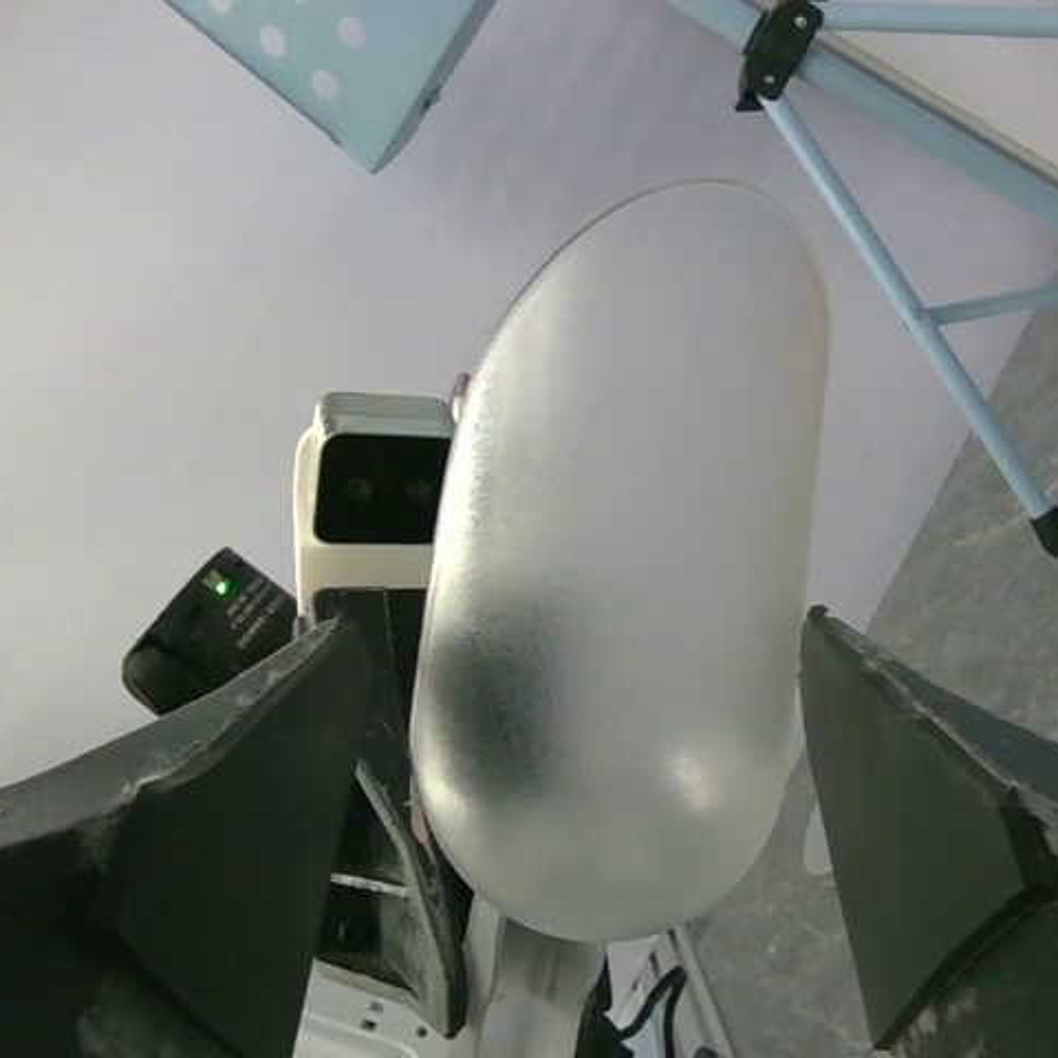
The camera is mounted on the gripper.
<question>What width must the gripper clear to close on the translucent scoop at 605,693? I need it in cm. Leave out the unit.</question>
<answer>5.8</answer>
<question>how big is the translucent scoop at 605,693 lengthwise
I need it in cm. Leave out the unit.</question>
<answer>11.9</answer>
